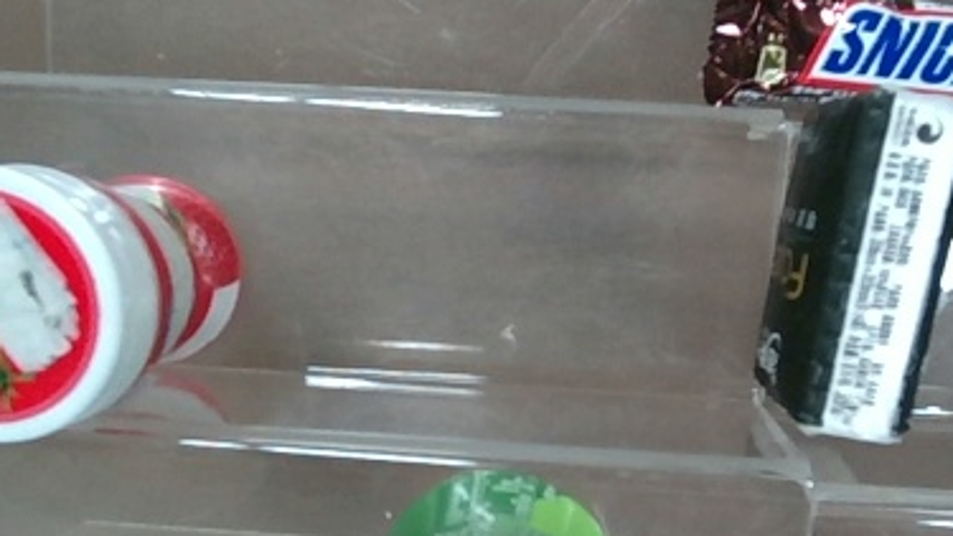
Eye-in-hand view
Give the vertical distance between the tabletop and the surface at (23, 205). 0.171 m
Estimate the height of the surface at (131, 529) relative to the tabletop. 0.122 m
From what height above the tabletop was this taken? 0.355 m
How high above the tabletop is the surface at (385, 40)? 0.000 m
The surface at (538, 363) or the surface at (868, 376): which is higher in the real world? the surface at (868, 376)
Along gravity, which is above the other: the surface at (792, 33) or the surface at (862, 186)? the surface at (862, 186)
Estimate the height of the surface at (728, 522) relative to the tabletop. 0.141 m
